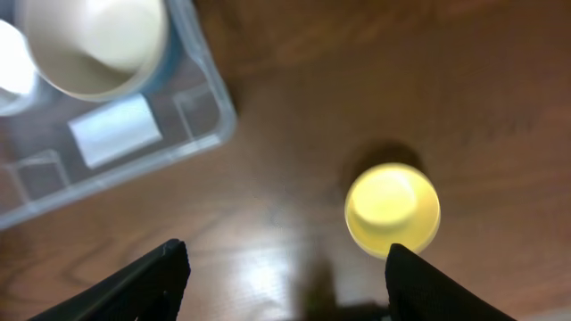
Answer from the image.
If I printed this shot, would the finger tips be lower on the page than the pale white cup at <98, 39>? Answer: Yes.
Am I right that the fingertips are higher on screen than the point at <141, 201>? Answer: No.
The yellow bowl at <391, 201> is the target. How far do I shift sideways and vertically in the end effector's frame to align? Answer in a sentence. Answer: The in-plane displacement from the gripper axis to the yellow bowl at <391, 201> amounts to 15.2 centimetres right and 15.4 centimetres down.
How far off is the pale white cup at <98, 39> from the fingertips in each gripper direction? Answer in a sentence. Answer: Shift 24.4 centimetres left, 5.8 centimetres up and 33.3 centimetres forward.
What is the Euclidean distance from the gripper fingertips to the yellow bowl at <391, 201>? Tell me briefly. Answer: Around 35.1 centimetres to the yellow bowl at <391, 201>.
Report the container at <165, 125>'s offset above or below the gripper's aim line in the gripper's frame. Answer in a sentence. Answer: The up/down move of the end effector in its own frame that lines it up with the container at <165, 125> is 5.7 centimetres down.
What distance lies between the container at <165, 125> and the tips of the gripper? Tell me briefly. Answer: roughly 37.3 centimetres
